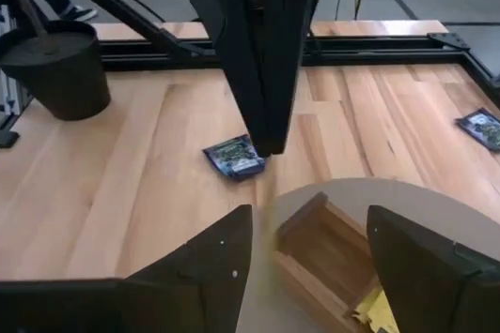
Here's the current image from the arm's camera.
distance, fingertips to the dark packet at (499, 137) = 43.8 cm
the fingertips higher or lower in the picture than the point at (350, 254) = higher
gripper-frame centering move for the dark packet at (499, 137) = right 29.3 cm; down 5.7 cm
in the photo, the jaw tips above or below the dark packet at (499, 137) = below
